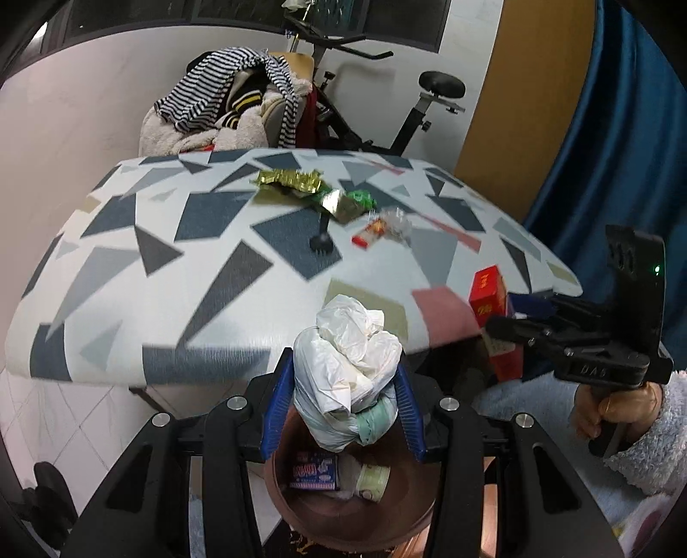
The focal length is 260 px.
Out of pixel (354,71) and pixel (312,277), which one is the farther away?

Pixel (354,71)

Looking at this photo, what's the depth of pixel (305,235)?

33.0 centimetres

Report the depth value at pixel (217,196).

37.6 centimetres

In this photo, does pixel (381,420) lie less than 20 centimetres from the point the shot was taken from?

Yes

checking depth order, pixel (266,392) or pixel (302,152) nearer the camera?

Pixel (266,392)

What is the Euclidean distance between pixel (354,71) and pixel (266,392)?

160.1 centimetres

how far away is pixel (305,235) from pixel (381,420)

26.5 centimetres

